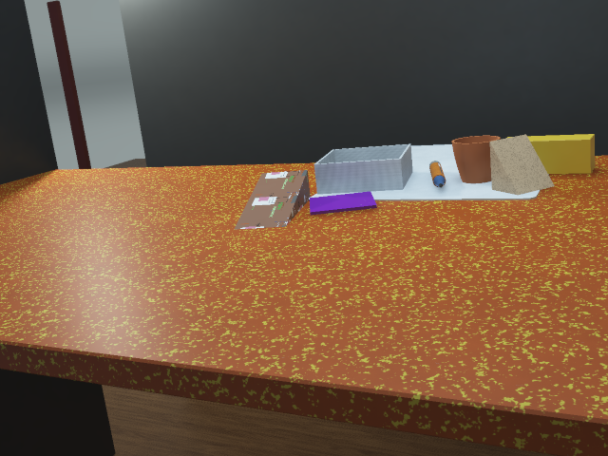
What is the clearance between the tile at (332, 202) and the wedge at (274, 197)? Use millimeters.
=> Around 5 millimetres.
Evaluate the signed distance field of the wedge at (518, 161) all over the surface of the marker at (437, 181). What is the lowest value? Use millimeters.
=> Around 63 millimetres.
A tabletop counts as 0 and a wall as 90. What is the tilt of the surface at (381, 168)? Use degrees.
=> Around 90 degrees.
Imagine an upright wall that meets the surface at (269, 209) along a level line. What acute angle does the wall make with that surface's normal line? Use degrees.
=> Around 15 degrees.
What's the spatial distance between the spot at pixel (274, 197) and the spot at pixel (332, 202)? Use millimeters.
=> Around 79 millimetres.
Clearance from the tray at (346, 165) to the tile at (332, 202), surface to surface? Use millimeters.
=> Around 16 millimetres.
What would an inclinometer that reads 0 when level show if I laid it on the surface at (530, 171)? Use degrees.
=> Around 52 degrees.
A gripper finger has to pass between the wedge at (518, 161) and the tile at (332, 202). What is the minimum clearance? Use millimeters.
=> Around 154 millimetres.
